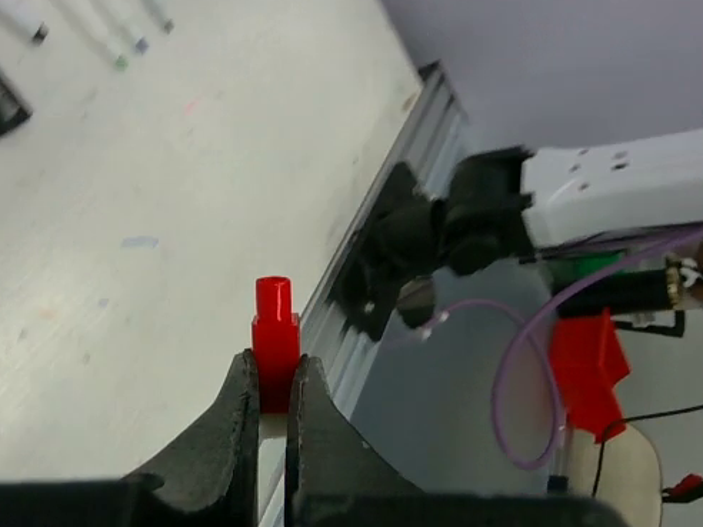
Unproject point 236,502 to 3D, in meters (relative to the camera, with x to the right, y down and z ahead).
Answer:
(-0.018, 0.038, 0.087)

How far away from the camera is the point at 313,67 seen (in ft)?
1.67

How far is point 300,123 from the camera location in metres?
0.48

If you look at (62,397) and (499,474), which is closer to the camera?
(62,397)

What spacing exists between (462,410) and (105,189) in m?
0.45

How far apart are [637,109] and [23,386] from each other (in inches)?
27.07

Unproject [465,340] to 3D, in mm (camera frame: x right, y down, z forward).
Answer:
(131, 89, 652)

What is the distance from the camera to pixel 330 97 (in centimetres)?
52.3

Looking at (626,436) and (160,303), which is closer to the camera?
(160,303)

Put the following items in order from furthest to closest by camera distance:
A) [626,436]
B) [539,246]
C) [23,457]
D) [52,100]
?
[626,436] → [539,246] → [52,100] → [23,457]

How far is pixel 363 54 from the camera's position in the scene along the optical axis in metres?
0.58

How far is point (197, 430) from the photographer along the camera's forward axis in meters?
0.09

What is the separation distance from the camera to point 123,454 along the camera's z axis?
301mm

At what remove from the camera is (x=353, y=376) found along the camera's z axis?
1.547 ft

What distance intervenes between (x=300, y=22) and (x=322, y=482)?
498mm

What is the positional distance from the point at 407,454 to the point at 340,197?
24.7 centimetres

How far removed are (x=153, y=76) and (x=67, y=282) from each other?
5.94 inches

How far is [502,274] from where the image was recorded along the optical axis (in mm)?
778

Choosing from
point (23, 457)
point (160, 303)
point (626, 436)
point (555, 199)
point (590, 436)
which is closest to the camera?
point (23, 457)

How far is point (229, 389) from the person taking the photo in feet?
0.38

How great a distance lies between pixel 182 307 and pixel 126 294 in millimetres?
40

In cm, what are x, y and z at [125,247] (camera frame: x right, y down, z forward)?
(-13.4, -0.9, 32.2)

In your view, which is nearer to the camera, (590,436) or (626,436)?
(590,436)
